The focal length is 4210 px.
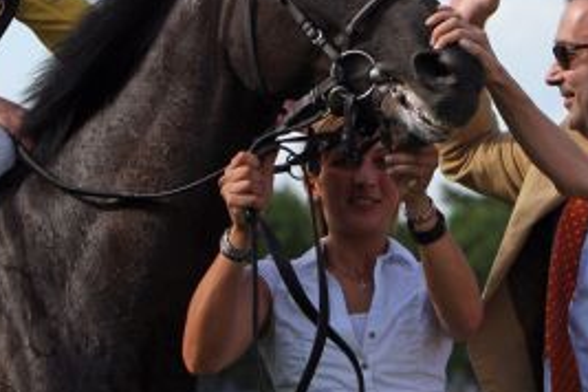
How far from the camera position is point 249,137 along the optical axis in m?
10.3

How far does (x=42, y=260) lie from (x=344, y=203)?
0.77 metres

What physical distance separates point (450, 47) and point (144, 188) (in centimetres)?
149

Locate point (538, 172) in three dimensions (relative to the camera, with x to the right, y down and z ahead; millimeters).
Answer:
(639, -60, 11025)

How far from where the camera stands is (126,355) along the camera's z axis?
10136mm

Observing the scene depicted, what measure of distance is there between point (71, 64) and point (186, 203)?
0.75 meters

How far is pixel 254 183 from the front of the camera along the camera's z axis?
963cm

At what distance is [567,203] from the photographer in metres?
10.8

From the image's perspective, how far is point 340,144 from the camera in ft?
32.1

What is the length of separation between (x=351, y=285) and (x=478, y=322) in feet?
1.45

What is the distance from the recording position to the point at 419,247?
10.0 metres

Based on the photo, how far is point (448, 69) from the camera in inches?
359

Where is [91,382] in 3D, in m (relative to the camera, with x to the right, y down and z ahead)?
(-0.48, 0.44, 10.05)

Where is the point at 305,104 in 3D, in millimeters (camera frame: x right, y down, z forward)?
(26, -212, 9756)

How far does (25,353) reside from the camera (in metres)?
10.2

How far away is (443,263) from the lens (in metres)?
9.88

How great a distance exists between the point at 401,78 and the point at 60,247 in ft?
4.94

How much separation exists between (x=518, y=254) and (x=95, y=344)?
1.32 m
